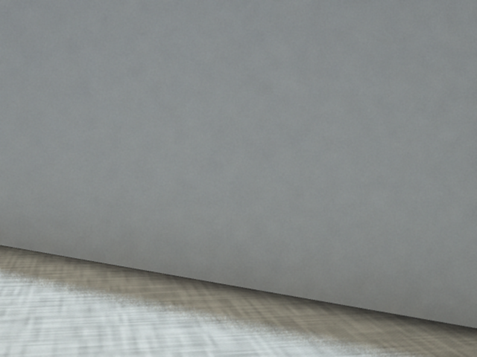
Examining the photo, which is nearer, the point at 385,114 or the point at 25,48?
the point at 385,114

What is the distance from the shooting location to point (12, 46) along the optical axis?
8.87 inches

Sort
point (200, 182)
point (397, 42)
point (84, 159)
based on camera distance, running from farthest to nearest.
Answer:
point (84, 159), point (200, 182), point (397, 42)

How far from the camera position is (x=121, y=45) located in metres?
0.198

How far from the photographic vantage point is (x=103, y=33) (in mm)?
201

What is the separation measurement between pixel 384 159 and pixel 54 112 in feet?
0.364

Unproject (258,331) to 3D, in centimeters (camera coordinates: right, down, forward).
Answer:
(0.4, 3.3, 14.6)

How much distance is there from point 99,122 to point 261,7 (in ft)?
0.209

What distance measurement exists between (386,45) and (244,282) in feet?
0.227

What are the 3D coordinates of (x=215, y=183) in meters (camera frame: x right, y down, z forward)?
(-0.006, 0.001, 0.181)

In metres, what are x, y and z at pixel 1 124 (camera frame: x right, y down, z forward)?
(-0.080, -0.018, 0.231)

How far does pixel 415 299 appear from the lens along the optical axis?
0.496 feet

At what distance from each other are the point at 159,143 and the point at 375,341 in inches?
3.28

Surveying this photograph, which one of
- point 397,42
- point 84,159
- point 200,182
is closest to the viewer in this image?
point 397,42

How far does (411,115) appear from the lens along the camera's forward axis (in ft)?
0.491

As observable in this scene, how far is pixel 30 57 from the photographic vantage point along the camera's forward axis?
0.220m

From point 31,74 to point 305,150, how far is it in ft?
0.339

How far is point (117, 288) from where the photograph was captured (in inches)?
7.21

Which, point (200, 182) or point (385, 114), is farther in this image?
point (200, 182)

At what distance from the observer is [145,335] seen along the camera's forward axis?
0.468 feet

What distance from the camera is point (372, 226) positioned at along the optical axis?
0.156 meters

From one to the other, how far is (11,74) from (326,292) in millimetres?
130
